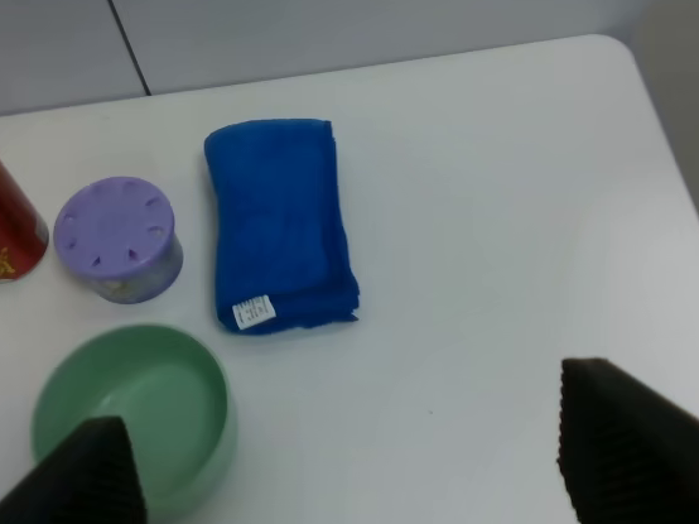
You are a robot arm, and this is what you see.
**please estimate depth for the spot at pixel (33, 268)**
56.4 centimetres

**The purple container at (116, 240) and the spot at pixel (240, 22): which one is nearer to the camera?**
the purple container at (116, 240)

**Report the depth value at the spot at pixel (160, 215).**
50.8 centimetres

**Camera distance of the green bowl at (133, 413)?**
49.2 centimetres

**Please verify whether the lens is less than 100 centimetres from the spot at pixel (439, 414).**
yes

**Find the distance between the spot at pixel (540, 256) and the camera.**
54.6 centimetres

